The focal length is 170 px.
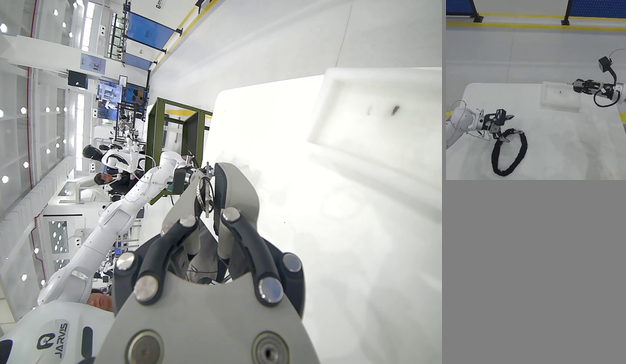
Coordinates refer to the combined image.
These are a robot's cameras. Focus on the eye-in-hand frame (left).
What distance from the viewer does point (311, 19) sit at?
1.001 m

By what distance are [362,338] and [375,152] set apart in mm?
327

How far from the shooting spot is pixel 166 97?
3.893 m

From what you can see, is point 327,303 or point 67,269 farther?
point 67,269

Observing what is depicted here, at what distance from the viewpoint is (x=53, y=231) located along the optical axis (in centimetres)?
480.2

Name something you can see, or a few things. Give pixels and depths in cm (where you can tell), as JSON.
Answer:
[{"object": "small flat metal key", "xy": [206, 197]}, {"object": "shallow white foam tray", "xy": [380, 102], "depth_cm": 25.0}]

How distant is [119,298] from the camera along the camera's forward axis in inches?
2.31

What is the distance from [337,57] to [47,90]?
6894 mm

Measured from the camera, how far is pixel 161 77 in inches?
186.53

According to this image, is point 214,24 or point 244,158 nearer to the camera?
point 244,158

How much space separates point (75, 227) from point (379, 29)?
726.9 centimetres

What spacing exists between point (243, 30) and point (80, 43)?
19.477 feet

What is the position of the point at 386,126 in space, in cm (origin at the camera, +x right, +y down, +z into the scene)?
(27.8, -8.0, 24.3)

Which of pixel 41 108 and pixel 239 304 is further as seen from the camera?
pixel 41 108

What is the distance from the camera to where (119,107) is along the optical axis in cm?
531.4

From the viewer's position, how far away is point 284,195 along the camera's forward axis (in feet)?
1.382

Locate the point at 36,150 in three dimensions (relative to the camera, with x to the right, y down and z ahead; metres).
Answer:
(-4.937, -0.698, 4.275)

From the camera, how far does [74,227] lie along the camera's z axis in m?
5.100
